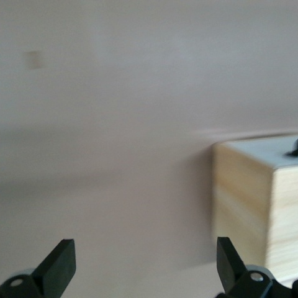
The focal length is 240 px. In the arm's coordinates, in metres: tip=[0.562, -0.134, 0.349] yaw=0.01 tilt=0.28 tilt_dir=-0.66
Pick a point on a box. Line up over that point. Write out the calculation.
Box: pixel (297, 212)
Where the gripper would land: (119, 140)
Offset right in the picture ≈ 0.267 m
Offset up in the picture ≈ -0.095 m
Picture right, in the arm's axes = (cos(yaw), sin(yaw)) = (cos(0.01), sin(0.01)) = (1.000, 0.010)
Picture up, in the arm's axes = (-sin(yaw), cos(yaw)) = (-0.010, 1.000)
Move = offset right × picture right + offset up × picture up = 0.267 × (1.000, 0.010) + (-0.095) × (-0.010, 1.000) = (0.268, -0.092) m
Target = tip + move = (0.562, -0.134) + (0.268, -0.092) = (0.830, -0.226) m
Length of the move = √(0.268² + (-0.092)²) = 0.283 m
Already lined up (within 0.02 m)? 0.283 ≥ 0.02, so no
